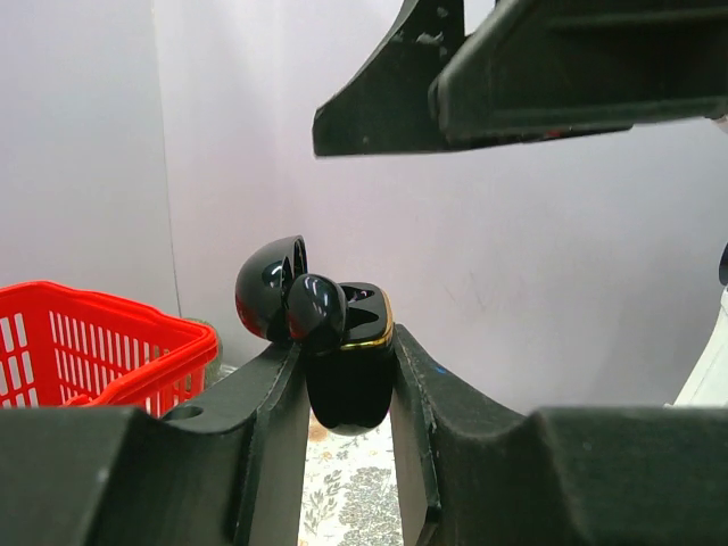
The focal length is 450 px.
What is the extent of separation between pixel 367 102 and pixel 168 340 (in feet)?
1.239

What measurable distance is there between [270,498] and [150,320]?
1.496ft

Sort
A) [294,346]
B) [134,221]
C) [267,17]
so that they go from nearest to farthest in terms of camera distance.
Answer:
[294,346] < [267,17] < [134,221]

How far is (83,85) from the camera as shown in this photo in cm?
66.2

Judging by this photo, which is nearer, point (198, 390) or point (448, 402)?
point (448, 402)

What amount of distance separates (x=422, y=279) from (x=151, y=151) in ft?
1.744

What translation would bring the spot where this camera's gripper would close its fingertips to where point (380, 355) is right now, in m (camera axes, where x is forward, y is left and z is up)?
(-0.035, -0.008, -0.002)

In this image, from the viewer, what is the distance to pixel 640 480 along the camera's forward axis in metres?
0.031

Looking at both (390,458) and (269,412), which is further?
(390,458)

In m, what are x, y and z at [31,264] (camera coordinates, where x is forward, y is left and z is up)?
(0.627, 0.460, 0.018)

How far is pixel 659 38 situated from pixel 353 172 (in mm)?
603

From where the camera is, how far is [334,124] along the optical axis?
0.168 metres

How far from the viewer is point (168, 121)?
0.797 meters

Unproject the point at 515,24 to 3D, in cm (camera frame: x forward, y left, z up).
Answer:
(10.0, -3.6, 5.7)

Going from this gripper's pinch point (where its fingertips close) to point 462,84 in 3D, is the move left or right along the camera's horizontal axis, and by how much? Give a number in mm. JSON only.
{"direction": "right", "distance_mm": 25}

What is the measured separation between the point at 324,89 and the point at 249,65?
0.137m

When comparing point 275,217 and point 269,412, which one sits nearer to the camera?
point 269,412

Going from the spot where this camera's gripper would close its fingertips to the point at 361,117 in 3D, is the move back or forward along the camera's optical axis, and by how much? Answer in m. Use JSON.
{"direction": "forward", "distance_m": 0.023}

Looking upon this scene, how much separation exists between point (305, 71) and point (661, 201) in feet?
1.741

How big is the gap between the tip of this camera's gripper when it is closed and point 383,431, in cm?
57.4

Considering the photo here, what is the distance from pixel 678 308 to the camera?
0.594m

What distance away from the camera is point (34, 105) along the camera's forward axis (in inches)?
23.77

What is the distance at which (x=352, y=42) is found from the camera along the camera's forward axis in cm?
64.4

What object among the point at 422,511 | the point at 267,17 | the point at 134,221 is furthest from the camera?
the point at 134,221

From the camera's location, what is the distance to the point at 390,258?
0.717m

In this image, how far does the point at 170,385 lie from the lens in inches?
15.41

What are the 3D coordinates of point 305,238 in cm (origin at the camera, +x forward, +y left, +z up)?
(76.3, 8.5, 6.6)
